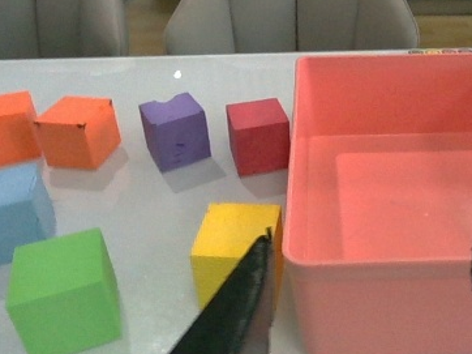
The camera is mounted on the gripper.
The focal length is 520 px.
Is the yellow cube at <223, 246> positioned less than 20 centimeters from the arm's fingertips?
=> No.
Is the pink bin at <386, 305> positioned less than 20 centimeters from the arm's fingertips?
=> No.
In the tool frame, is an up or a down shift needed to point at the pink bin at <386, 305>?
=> Down.
